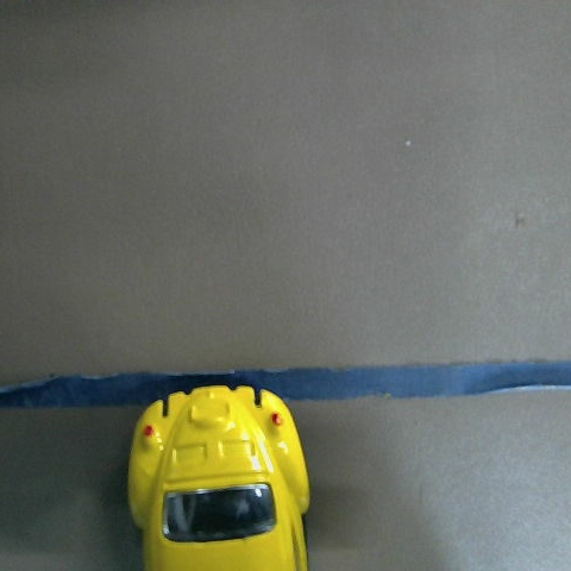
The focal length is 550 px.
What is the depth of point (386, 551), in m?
0.169
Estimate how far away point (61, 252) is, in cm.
14.8
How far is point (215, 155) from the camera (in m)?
0.143
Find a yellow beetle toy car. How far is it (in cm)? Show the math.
Location: (219, 494)
Edge pixels: (129, 478), (307, 478)
Apparent span = 307 - 129 = 178 px
Actual span ≈ 4.5 cm
Depth = focal length · actual span / apparent span = 550 · 4.5 / 178 = 13.9 cm
